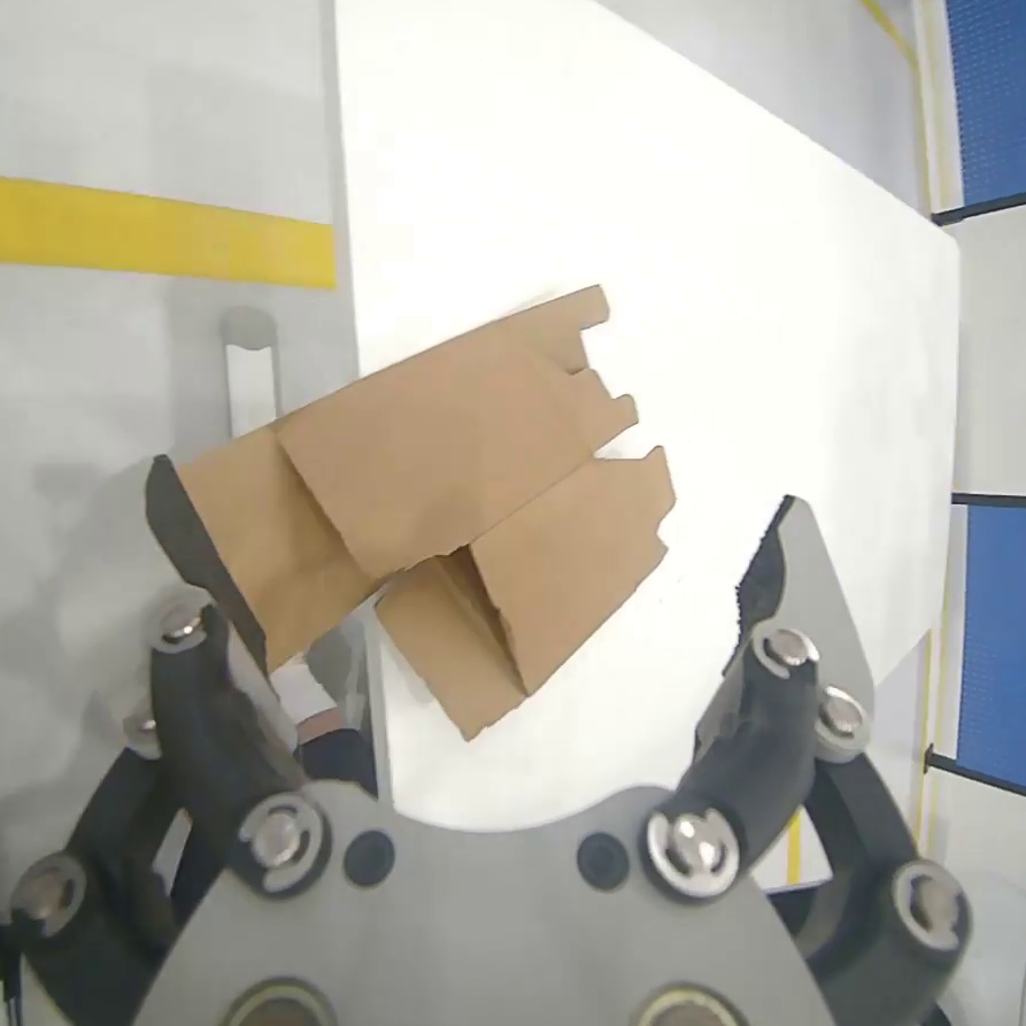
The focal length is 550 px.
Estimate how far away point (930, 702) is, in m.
2.968
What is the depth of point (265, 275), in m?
0.787
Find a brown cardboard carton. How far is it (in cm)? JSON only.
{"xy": [455, 469], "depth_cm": 22.3}
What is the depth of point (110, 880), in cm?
6.8
